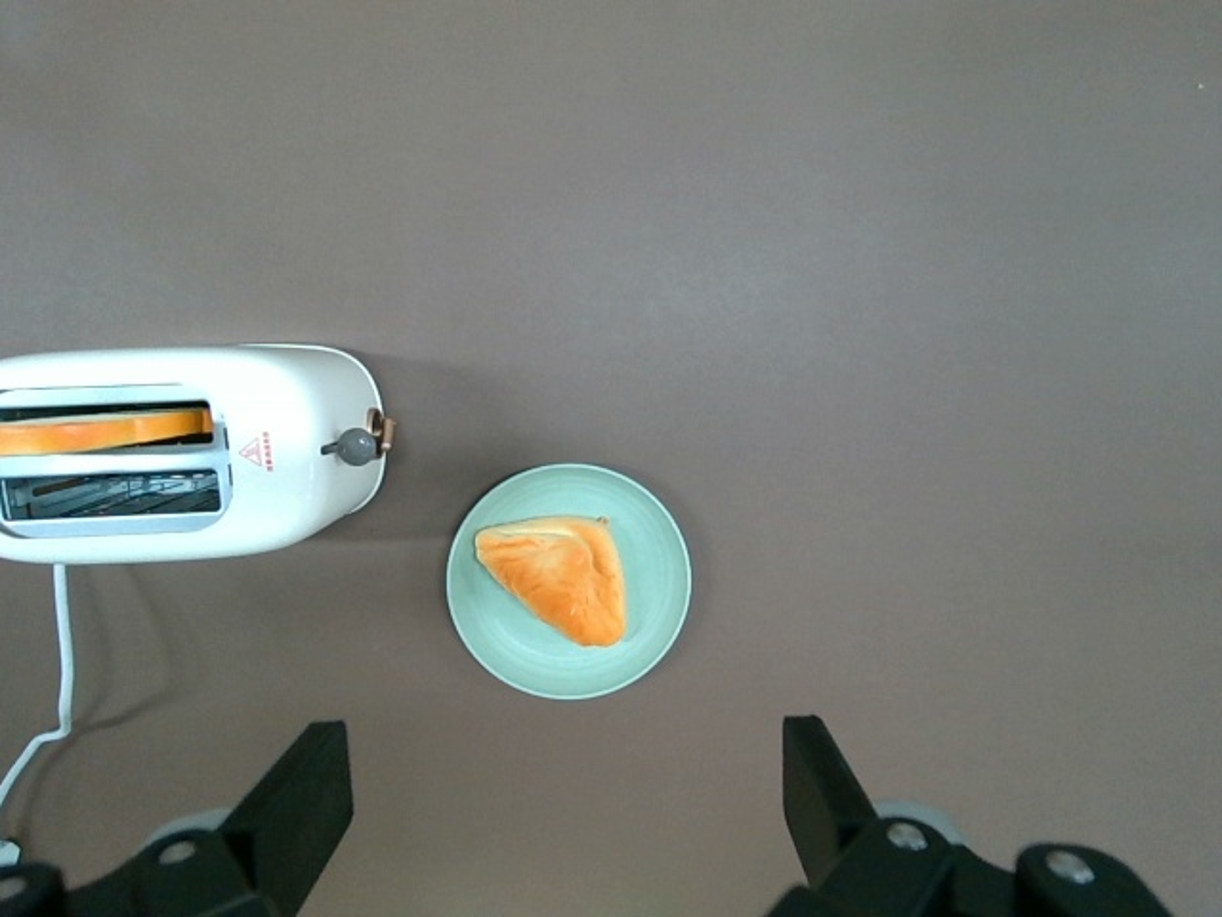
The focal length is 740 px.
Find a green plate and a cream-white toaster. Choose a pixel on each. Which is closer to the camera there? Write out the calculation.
Green plate: pixel (501, 621), depth ≈ 61.5 cm
Cream-white toaster: pixel (182, 453), depth ≈ 44.0 cm
Depths: 44.0 < 61.5
Closer: cream-white toaster
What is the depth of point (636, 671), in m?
0.616
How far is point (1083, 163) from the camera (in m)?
0.603
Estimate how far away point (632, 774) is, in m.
0.647
